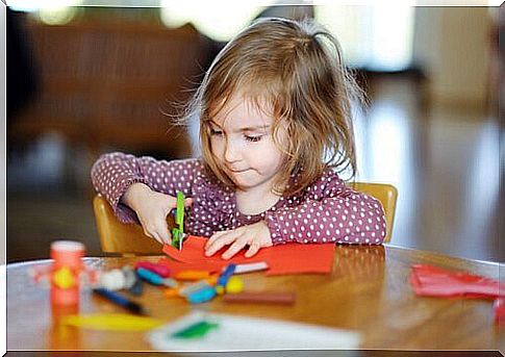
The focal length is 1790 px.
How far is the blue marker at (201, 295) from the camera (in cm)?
177.3
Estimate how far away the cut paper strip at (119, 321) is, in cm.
173.9
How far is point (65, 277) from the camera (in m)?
1.795
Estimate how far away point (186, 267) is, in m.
1.837
